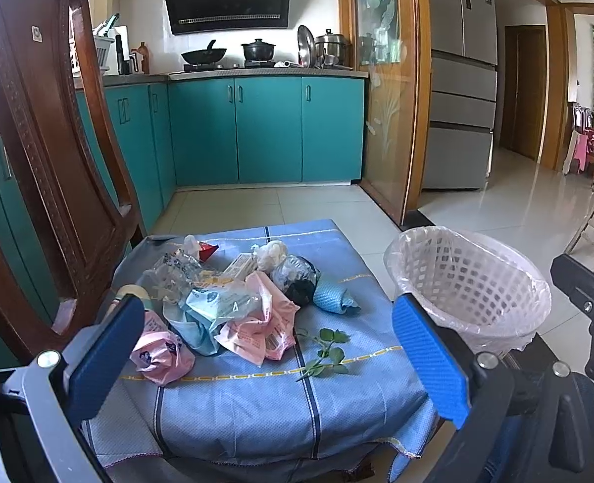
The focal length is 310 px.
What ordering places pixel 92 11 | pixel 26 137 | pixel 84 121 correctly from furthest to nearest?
pixel 92 11 → pixel 84 121 → pixel 26 137

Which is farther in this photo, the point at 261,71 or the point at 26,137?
the point at 261,71

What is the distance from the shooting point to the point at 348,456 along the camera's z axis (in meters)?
0.326

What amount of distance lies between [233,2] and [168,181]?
1.395 m

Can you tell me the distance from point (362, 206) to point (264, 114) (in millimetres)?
845

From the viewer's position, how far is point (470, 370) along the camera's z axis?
0.244ft

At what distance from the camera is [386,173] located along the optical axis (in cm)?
172.3

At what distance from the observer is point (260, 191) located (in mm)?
1976

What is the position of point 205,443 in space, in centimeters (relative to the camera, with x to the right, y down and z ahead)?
(-8.8, 21.3, 25.6)

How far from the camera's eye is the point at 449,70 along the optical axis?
1.639 metres

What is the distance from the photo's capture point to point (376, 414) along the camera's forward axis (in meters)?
0.289

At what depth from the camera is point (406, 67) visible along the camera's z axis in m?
1.302

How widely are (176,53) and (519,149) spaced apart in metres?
4.781

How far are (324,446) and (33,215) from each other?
41.0 cm

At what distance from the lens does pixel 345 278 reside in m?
0.485

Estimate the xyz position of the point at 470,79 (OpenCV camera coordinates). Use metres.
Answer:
(1.280, -1.101, 1.679)

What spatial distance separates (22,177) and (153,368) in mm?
252

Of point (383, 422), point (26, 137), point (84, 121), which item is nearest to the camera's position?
point (26, 137)

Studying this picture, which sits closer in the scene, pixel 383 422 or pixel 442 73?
pixel 383 422

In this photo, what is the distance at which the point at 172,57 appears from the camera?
190.5 cm

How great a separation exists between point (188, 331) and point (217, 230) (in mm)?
1240

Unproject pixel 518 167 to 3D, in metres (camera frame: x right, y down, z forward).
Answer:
(2.810, -0.823, 2.994)

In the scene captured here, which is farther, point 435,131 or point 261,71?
point 435,131
